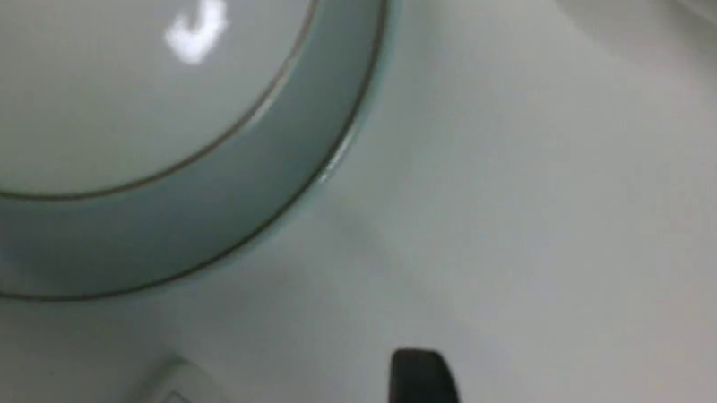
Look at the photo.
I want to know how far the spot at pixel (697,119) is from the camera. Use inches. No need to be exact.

Looks like 11 in.

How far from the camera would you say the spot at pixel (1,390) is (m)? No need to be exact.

The depth is 0.23 m.

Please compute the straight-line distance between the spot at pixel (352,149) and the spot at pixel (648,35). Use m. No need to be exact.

Approximately 0.11 m.

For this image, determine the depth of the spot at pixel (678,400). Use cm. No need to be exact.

It's roughly 29 cm from the lens.

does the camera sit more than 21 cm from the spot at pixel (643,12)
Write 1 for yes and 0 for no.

1

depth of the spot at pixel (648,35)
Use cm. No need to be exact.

28 cm or so.

